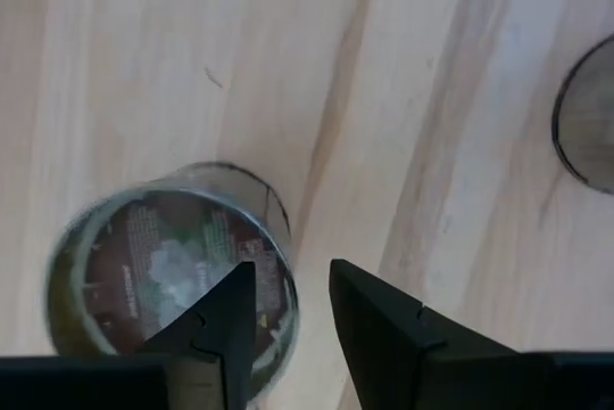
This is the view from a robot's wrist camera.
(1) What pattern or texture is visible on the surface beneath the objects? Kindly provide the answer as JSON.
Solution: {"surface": "pale tabletop", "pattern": "wood grain with lighter and darker streaks"}
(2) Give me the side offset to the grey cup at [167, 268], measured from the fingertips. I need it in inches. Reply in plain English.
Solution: 1.4 inches left to line up with the grey cup at [167, 268].
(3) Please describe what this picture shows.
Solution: Seen from above, a black two-fingered gripper is positioned over a pale wooden surface beside a round, dark-rimmed container with printed text and imagery, while part of another round object appears at the right edge.
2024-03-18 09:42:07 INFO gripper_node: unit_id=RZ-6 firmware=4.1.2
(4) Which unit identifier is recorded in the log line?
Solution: RZ-6
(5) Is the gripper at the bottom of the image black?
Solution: Yes, it is black.
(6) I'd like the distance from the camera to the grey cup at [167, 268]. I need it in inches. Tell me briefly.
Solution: Maybe 4.3 inches.
